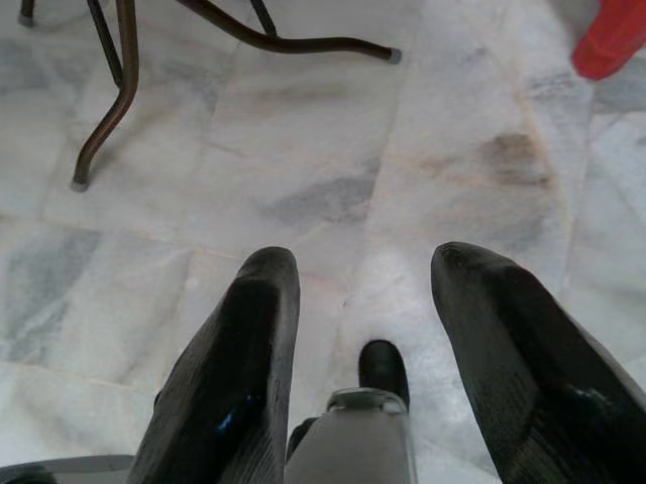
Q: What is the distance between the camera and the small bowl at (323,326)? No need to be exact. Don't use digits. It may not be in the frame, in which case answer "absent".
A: absent
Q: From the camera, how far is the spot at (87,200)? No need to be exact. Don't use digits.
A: thirty inches
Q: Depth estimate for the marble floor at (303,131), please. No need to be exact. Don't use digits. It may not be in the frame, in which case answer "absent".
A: twenty-nine inches
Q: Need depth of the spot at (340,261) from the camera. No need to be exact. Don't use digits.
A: twenty-seven inches
